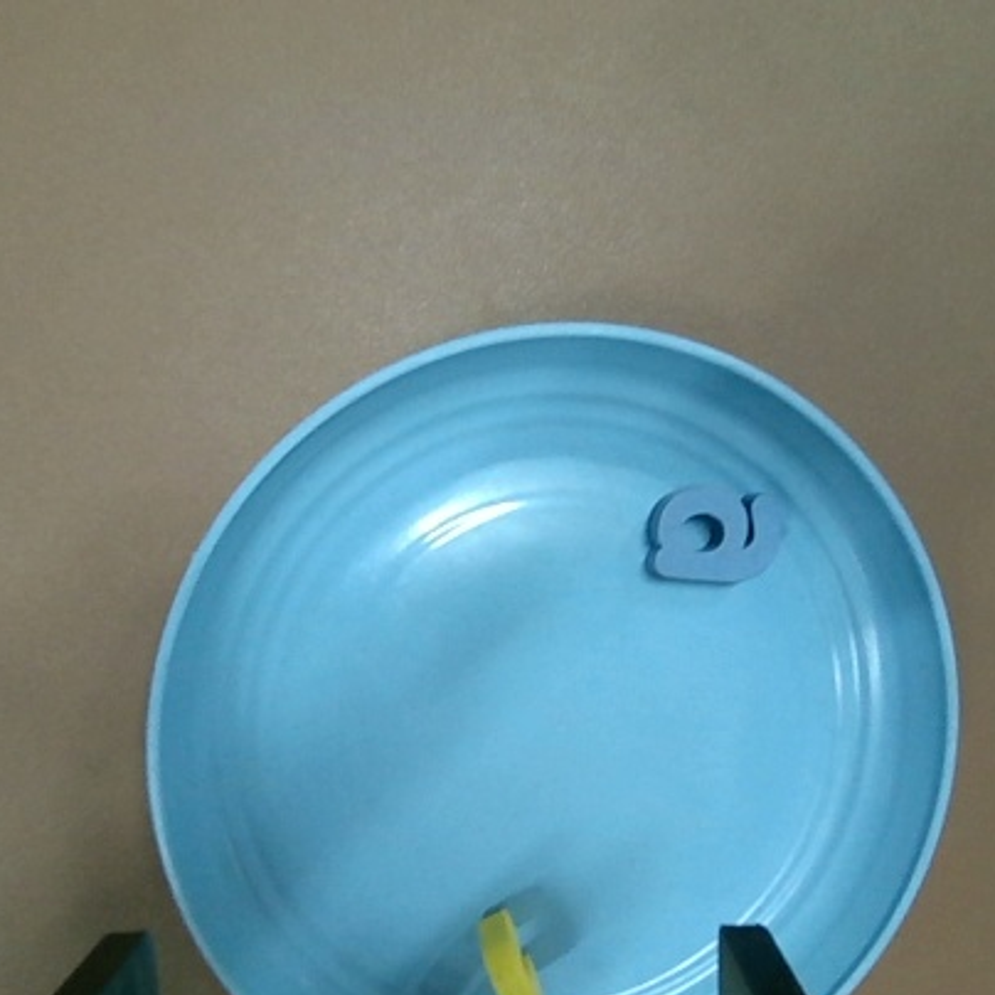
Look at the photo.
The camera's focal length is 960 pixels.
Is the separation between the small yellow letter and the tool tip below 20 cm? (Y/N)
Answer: Y
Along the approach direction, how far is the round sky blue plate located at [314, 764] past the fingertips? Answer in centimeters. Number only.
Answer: 7.7
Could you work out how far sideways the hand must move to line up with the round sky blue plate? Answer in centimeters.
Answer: left by 3.6
